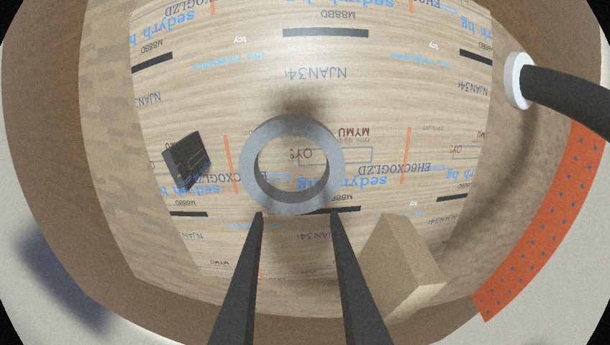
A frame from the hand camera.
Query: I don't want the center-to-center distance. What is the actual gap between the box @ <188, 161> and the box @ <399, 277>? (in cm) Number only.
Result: 22.6
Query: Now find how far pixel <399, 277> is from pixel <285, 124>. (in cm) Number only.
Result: 19.8
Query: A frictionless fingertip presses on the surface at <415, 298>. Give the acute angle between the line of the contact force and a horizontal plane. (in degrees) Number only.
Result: 90
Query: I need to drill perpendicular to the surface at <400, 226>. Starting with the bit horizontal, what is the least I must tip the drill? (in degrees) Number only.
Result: 0
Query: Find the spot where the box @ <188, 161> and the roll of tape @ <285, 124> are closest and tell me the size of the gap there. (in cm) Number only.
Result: 4.1
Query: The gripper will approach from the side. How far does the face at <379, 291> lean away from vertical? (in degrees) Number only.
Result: 0
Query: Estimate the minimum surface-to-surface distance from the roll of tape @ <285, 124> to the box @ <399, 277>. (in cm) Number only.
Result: 8.6
